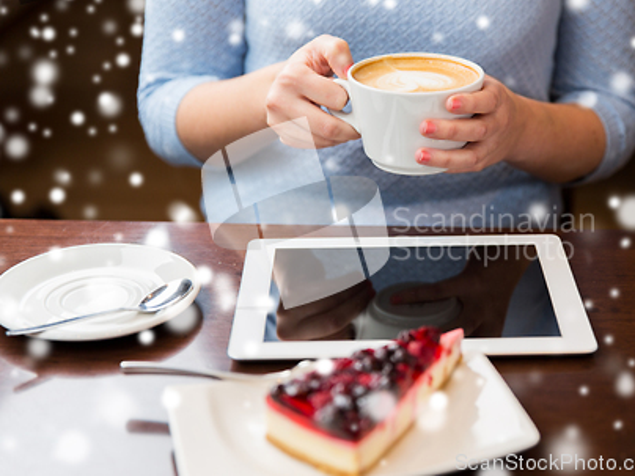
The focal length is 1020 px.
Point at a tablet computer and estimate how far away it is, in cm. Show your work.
Position in the image: (407, 294)
Edge pixels: (238, 297), (577, 294)
Size in pixels = sqrt((577 - 238)^2 + (297 - 294)^2) = 339 px
Physical size: about 25.1 cm
Distance from the camera = focal length * physical size / size in pixels = 1020 * 25.1 / 339 = 75.5 cm
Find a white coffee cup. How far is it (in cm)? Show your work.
Position in the image: (400, 118)
Edge pixels: (356, 129), (481, 87)
Size in pixels = sqrt((481 - 356)^2 + (129 - 87)^2) = 132 px
Physical size: about 9.1 cm
Distance from the camera = focal length * physical size / size in pixels = 1020 * 9.1 / 132 = 70.3 cm
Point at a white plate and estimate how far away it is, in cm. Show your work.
Position in the image: (422, 450)
Edge pixels: (173, 434), (532, 421)
Size in pixels = sqrt((532 - 173)^2 + (434 - 421)^2) = 359 px
Physical size: about 21.2 cm
Distance from the camera = focal length * physical size / size in pixels = 1020 * 21.2 / 359 = 60.2 cm
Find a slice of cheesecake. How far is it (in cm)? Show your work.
Position in the image: (360, 401)
Edge pixels: (278, 446), (462, 336)
Size in pixels = sqrt((462 - 278)^2 + (446 - 336)^2) = 214 px
Physical size: about 12.5 cm
Distance from the camera = focal length * physical size / size in pixels = 1020 * 12.5 / 214 = 59.6 cm
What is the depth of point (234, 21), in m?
0.99
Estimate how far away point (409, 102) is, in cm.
67.6
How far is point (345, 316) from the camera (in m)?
0.72
